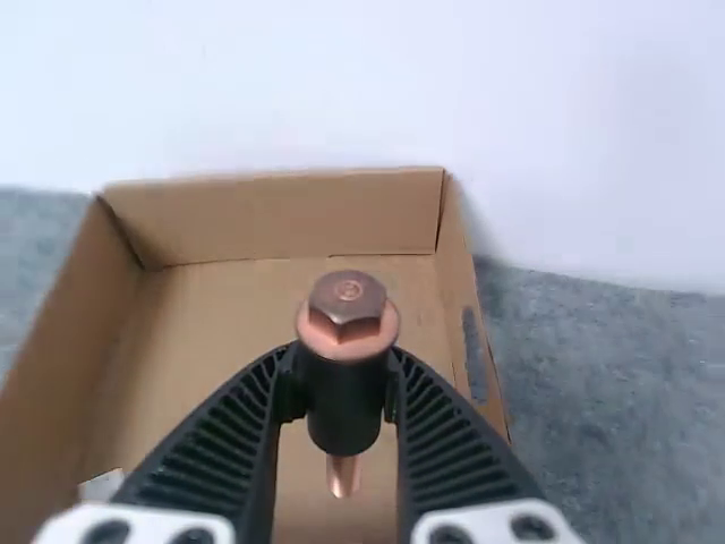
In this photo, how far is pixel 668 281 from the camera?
0.306 m

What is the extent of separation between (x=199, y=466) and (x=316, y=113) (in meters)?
0.221

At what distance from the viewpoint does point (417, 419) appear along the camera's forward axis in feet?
0.339

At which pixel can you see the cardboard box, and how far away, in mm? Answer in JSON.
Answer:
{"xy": [273, 217], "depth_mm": 292}

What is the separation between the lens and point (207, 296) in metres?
0.310

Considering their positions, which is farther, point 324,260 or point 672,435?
point 324,260

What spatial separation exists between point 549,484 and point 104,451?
0.706 feet

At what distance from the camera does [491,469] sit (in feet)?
0.290

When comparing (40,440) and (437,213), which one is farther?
(437,213)

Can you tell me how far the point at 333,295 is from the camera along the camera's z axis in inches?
4.38

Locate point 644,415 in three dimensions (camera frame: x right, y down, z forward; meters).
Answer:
(0.138, 0.073, 0.261)

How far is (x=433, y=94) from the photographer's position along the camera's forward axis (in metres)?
0.250

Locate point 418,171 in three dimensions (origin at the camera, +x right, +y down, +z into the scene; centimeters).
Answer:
(2.5, -5.5, 27.9)

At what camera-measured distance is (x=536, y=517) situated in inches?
3.02

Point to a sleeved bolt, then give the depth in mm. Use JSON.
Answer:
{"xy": [348, 316], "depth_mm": 107}

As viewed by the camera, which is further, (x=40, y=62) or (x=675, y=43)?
(x=40, y=62)

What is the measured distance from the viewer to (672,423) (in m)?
0.257

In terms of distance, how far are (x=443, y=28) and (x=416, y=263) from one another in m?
0.139

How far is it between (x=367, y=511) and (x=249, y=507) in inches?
6.63
